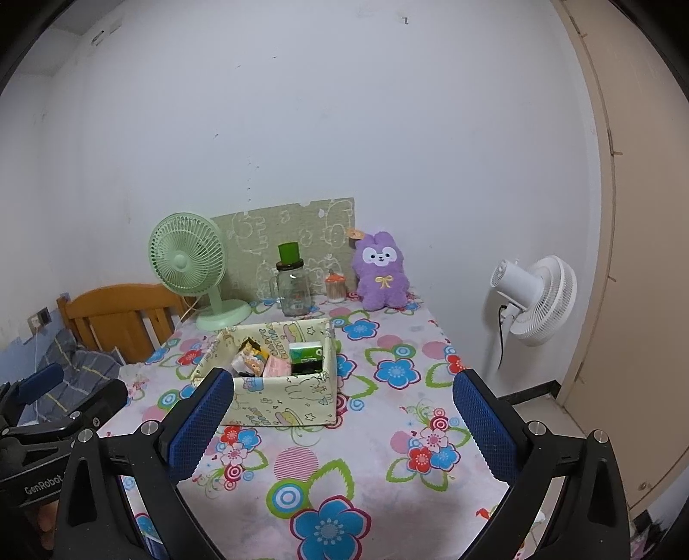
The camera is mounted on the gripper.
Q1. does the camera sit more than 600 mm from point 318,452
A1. nope

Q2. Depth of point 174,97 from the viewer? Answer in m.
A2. about 0.548 m

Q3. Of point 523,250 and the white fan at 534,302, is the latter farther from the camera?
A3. nope

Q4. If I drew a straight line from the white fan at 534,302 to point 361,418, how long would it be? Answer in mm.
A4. about 612 mm

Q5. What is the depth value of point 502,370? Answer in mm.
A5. about 970 mm

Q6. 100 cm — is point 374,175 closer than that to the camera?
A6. yep

